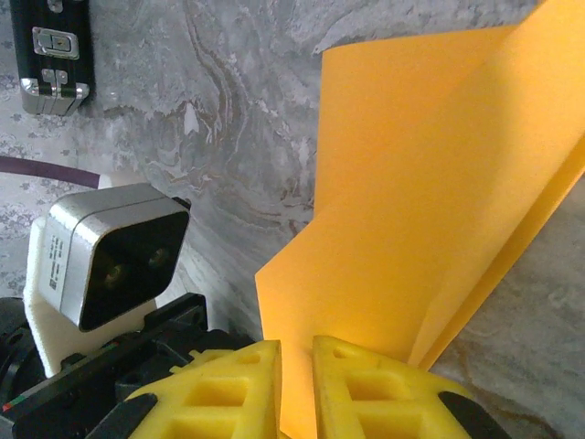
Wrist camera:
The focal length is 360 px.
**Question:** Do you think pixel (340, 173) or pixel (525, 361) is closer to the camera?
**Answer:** pixel (525, 361)

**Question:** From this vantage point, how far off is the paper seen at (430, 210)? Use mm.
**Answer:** about 76 millimeters

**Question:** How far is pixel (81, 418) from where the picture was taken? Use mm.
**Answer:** about 121 millimeters

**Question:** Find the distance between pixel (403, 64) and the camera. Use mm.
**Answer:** about 88 millimeters

